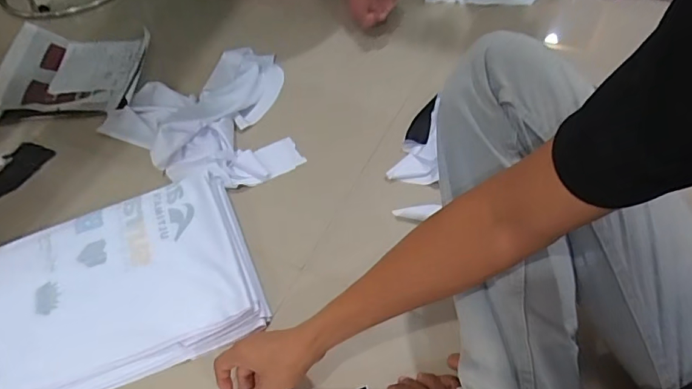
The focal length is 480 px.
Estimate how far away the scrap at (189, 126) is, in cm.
83.9
